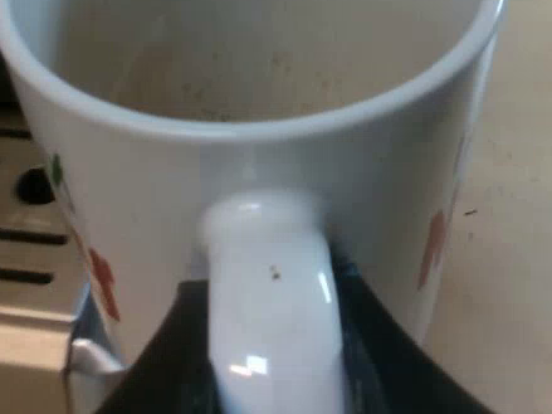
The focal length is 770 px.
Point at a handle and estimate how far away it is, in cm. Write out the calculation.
Location: (274, 324)
Edges: (208, 322), (338, 315)
Size in the image = √((338 - 208)² + (322 - 315)²) = 130 px
Actual size ≈ 1.5 cm
Distance from the camera = focal length × actual size / size in the image = 770 × 1.5 / 130 = 8.9 cm
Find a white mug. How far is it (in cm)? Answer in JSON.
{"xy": [244, 34], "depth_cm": 17.4}
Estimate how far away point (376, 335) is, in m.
0.088
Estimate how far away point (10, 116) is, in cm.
30.7
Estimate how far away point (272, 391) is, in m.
0.085
